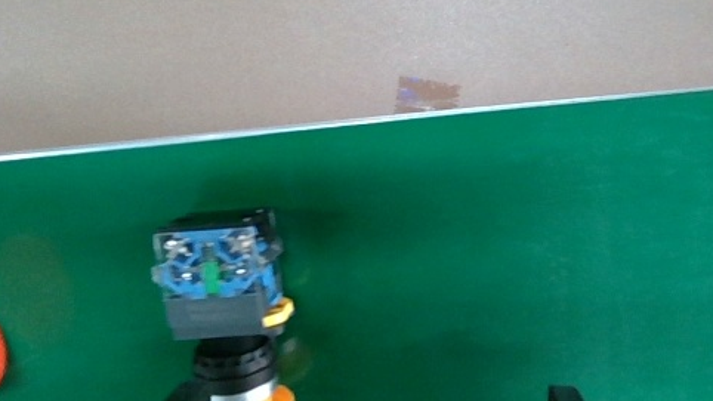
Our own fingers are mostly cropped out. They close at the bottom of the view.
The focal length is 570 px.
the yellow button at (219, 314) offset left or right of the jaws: left: 5.7 cm
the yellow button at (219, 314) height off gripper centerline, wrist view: up: 1.5 cm
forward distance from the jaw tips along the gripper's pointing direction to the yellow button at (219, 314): 3.0 cm
